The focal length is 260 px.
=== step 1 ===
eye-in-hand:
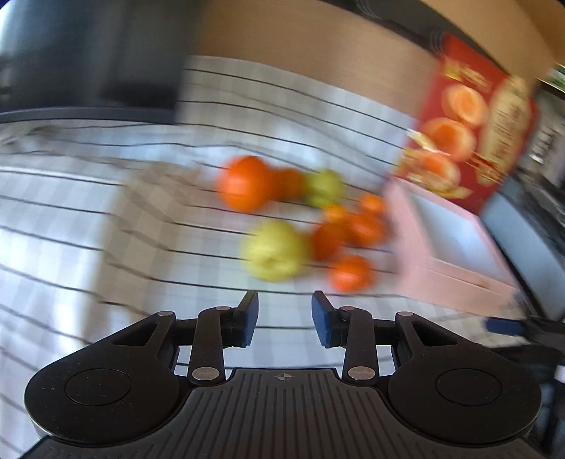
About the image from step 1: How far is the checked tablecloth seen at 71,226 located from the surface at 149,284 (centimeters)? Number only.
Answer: 9.8
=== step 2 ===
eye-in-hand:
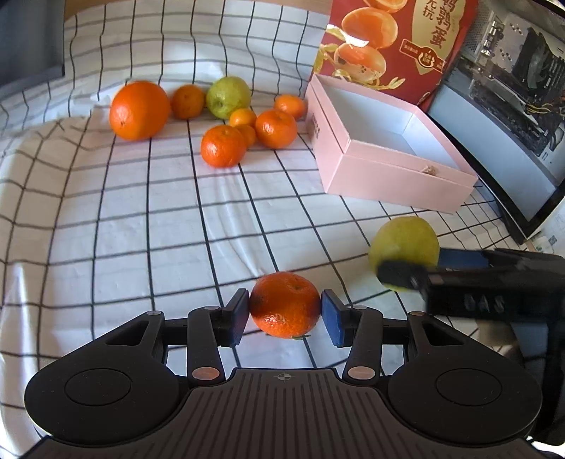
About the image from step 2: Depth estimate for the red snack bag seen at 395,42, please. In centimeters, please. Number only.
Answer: 31.6
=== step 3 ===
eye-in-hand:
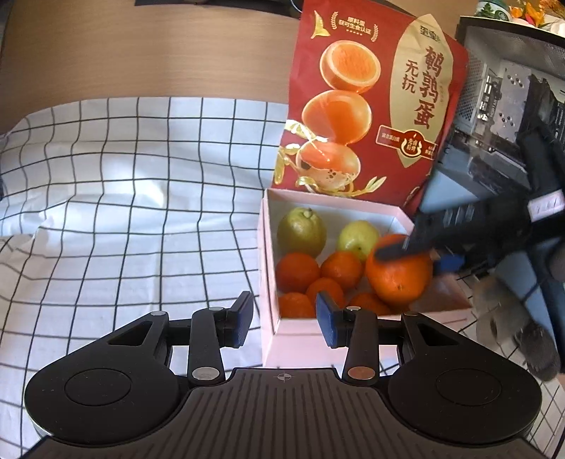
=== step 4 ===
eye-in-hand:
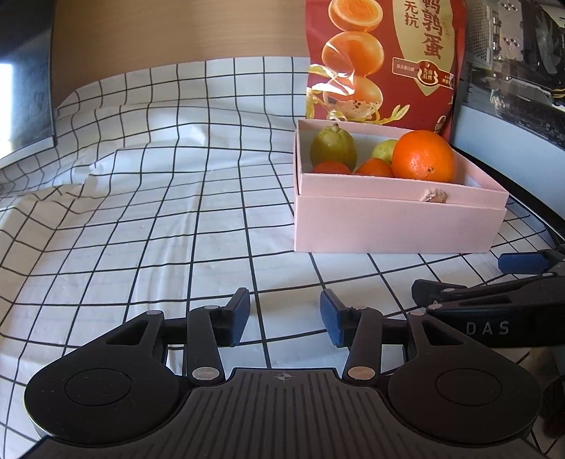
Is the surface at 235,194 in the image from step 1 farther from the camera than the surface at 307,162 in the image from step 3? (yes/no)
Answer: no
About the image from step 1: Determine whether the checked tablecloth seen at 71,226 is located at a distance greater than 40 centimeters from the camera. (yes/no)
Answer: no
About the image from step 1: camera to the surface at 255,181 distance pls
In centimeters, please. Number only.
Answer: 29.4
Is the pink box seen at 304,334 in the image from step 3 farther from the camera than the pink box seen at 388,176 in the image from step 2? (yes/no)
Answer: no
